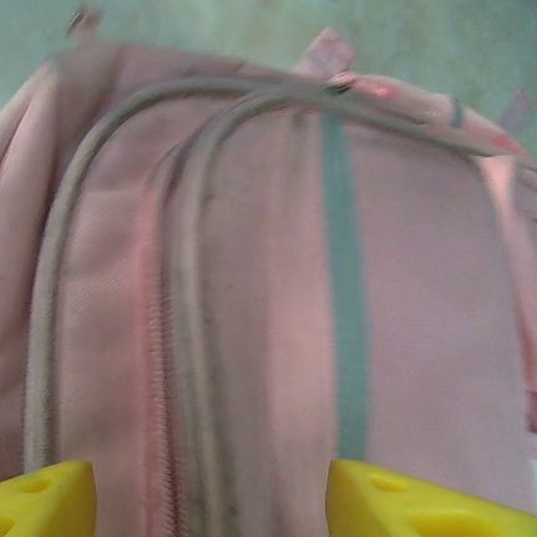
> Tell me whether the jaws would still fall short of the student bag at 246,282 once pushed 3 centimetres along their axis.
yes
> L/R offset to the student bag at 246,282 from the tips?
0.011 metres right
